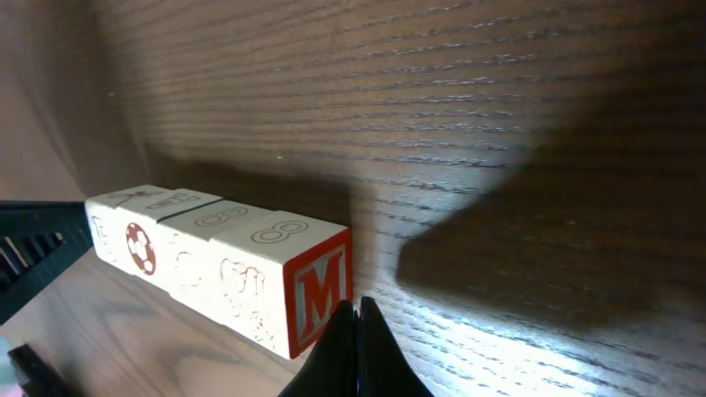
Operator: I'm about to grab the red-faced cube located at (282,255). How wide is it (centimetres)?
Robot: My estimate is 3.8 centimetres.
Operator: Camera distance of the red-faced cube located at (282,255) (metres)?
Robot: 0.093 metres or so.
